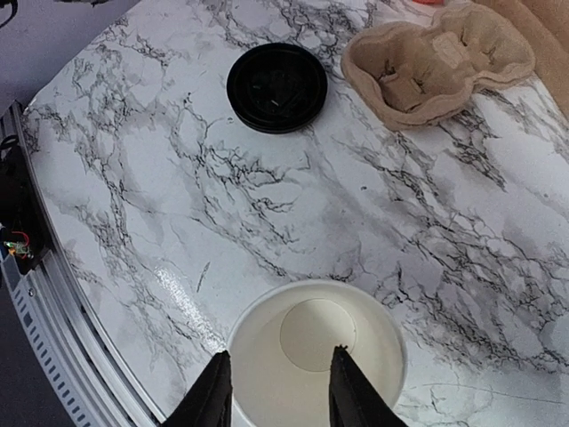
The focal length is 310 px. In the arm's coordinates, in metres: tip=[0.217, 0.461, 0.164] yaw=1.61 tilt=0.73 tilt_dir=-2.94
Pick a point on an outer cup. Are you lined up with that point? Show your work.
Outer cup: pixel (285, 337)
Spot straight below the gripper: (305, 323)
Offset right in the image ≈ -0.015 m
Offset up in the image ≈ -0.011 m
Image right, in the arm's axes = (cos(yaw), sin(yaw)) = (cos(1.61), sin(1.61)) = (-0.039, 0.999)
Image up, in the arm's axes = (-sin(yaw), cos(yaw)) = (-0.999, -0.039)
Move = offset right × image right + offset up × image up = -0.015 × (-0.039, 0.999) + (-0.011) × (-0.999, -0.039) = (0.012, -0.015) m
New position = tip + move = (0.217, 0.461) + (0.012, -0.015) = (0.229, 0.446) m
Distance to move = √(0.012² + (-0.015)²) = 0.019 m
Lined up (within 0.02 m)? 0.019 < 0.02, so yes
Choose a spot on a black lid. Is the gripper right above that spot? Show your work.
Black lid: pixel (277, 84)
Spot straight below the gripper: (305, 323)
Offset right in the image ≈ -0.018 m
Offset up in the image ≈ 0.214 m
Image right, in the arm's axes = (cos(yaw), sin(yaw)) = (cos(1.61), sin(1.61)) = (-0.039, 0.999)
Image up, in the arm's axes = (-sin(yaw), cos(yaw)) = (-0.999, -0.039)
Move = offset right × image right + offset up × image up = -0.018 × (-0.039, 0.999) + 0.214 × (-0.999, -0.039) = (-0.213, -0.026) m
New position = tip + move = (0.217, 0.461) + (-0.213, -0.026) = (0.004, 0.435) m
Distance to move = √((-0.213)² + (-0.026)²) = 0.215 m
Lined up (within 0.02 m)? 0.215 ≥ 0.02, so no
